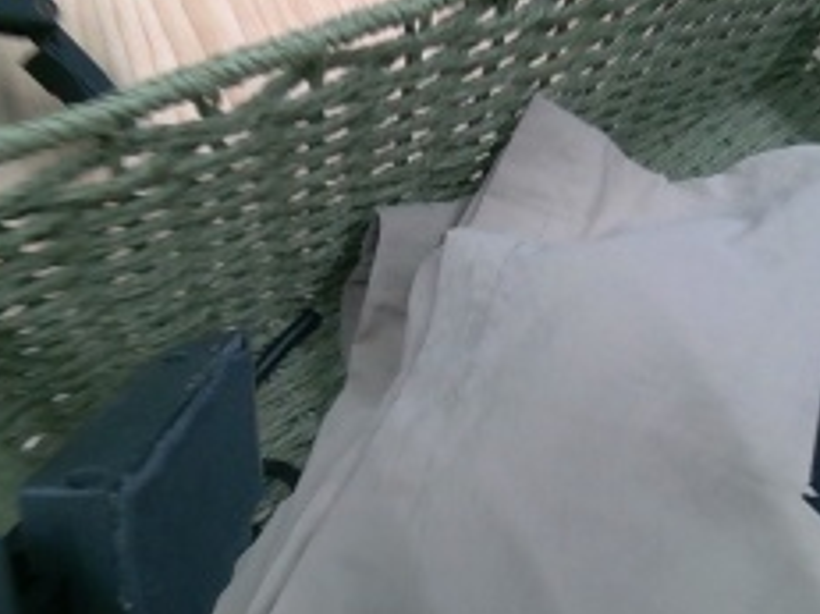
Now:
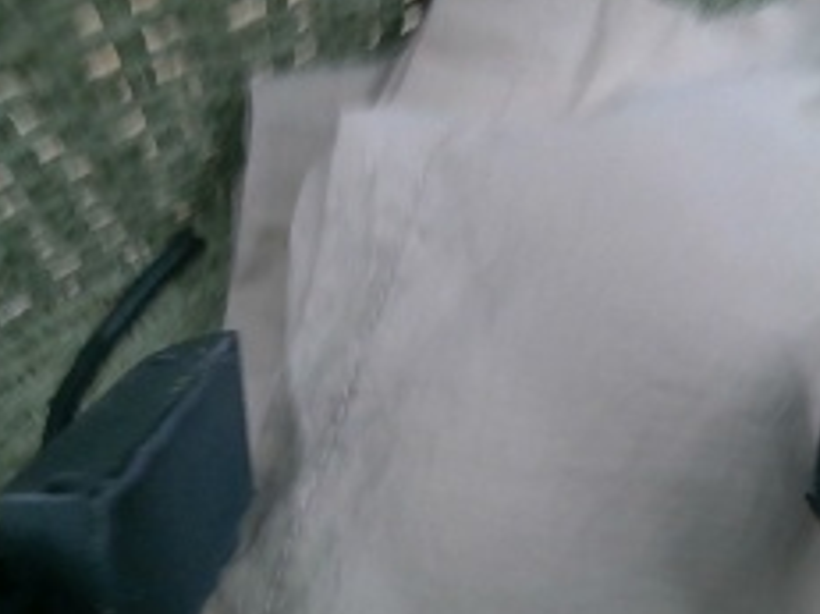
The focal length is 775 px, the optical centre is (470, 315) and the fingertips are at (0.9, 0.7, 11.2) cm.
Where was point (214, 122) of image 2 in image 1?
[346, 235]
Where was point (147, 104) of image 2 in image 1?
[313, 219]
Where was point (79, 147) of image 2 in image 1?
[271, 244]
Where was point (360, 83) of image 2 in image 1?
[447, 212]
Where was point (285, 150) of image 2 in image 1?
[400, 252]
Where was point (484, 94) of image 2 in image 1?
[529, 223]
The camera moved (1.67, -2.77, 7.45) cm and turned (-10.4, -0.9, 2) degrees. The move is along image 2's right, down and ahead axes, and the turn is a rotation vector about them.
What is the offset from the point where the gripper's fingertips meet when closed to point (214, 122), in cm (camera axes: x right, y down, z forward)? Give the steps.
Same point in image 1: (346, 235)
Lens distortion: small
Without the rotation = (346, 235) rotated by (10.4, 0.9, -2) degrees = (349, 93)
Shift in x = 349 - 214 = 135 px
Pixels from centre = 349 - 470 = -121 px
Depth = (focal length × move right - pixels from centre × move ahead) / shift = (775 × 1.67 - (-121) × 7.45) / 135 = (1294.25 - (-901.45)) / 135 = 2195.7 / 135 = 16.3 cm
Right of the camera = (x - centre x) × depth / focal length = (214 - 470) × 16.3 / 775 = -5.4 cm
Down from the camera = (y - centre y) × depth / focal length = (122 - 315) × 16.3 / 775 = -4.1 cm
From the fingertips = (right, down, depth) - fingertips = (-5.4, -4.1, 16.3) - (0.9, 0.7, 11.2) = (-6.3, -4.8, 5.1) cm
Between the fingers? no
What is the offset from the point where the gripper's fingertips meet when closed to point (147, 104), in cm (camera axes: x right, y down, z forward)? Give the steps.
Same point in image 1: (313, 219)
Lens distortion: small
Without the rotation = (313, 219) rotated by (10.4, 0.9, -2) degrees = (314, 77)
Shift in x = 314 - 147 = 167 px
Pixels from centre = 314 - 470 = -156 px
Depth = (focal length × move right - pixels from centre × move ahead) / shift = (775 × 1.67 - (-156) × 7.45) / 167 = (1294.25 - (-1162.2)) / 167 = 2456.45 / 167 = 14.7 cm
Right of the camera = (x - centre x) × depth / focal length = (147 - 470) × 14.7 / 775 = -6.1 cm
Down from the camera = (y - centre y) × depth / focal length = (104 - 315) × 14.7 / 775 = -4.0 cm
From the fingertips = (right, down, depth) - fingertips = (-6.1, -4.0, 14.7) - (0.9, 0.7, 11.2) = (-7.0, -4.7, 3.5) cm
Between the fingers? no
